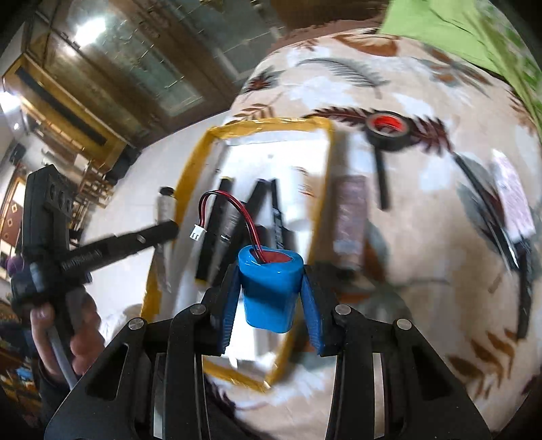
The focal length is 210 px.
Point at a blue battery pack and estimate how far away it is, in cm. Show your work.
Location: (271, 286)
Opposite edges: (241, 285), (298, 294)
Span in pixels = √((298 - 241)² + (294 - 285)²) = 58 px
True span ≈ 3.2 cm
Distance = focal length × true span / span in pixels = 210 × 3.2 / 58 = 11.6 cm
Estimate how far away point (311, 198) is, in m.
0.196
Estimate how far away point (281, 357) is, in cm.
14.7
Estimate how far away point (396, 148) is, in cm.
19.3
